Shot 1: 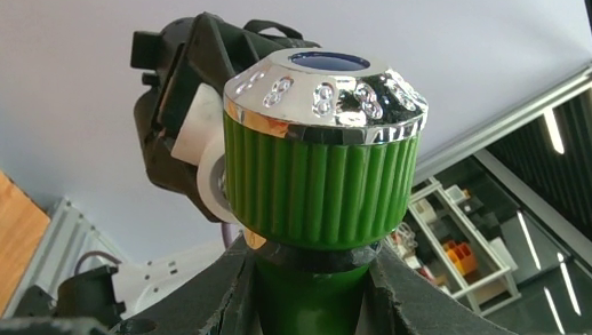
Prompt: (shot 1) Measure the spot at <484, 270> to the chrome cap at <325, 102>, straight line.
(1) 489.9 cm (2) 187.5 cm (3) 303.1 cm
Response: 1

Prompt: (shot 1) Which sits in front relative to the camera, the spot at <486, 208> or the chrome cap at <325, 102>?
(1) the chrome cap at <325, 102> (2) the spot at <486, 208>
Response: 1

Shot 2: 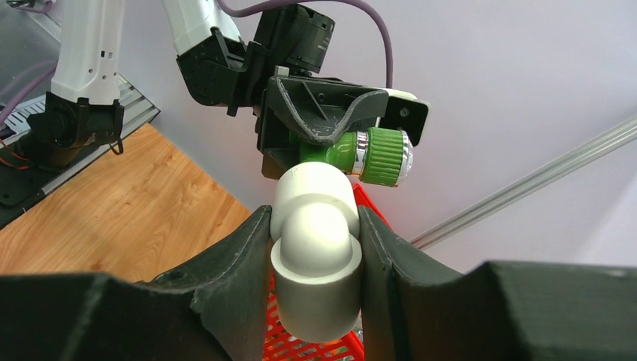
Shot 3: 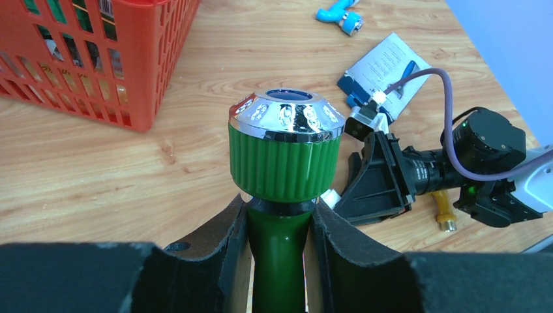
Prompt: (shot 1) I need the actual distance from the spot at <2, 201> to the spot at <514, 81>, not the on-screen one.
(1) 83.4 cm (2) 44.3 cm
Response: 1

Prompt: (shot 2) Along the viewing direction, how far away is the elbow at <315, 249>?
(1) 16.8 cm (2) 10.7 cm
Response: 2

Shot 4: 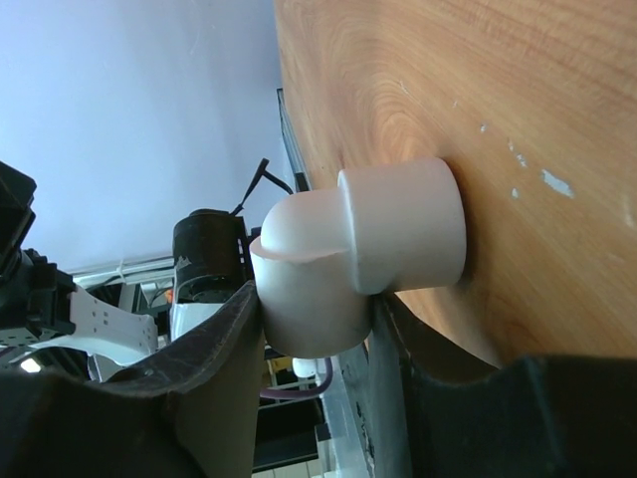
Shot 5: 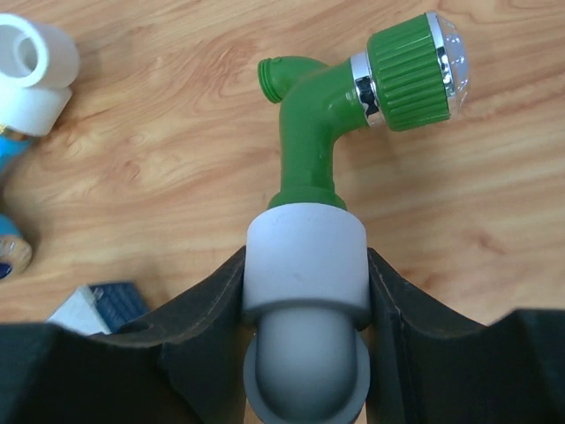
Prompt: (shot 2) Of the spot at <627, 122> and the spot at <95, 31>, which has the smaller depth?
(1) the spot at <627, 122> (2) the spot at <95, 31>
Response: 2

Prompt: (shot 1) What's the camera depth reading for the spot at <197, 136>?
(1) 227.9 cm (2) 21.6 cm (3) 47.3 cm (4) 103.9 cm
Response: 2

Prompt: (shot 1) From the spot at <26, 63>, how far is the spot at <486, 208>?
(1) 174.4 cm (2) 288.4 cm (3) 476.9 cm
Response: 3

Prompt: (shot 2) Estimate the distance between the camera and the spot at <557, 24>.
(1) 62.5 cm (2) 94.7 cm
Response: 1

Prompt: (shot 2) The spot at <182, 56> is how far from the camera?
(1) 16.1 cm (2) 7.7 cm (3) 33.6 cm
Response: 3

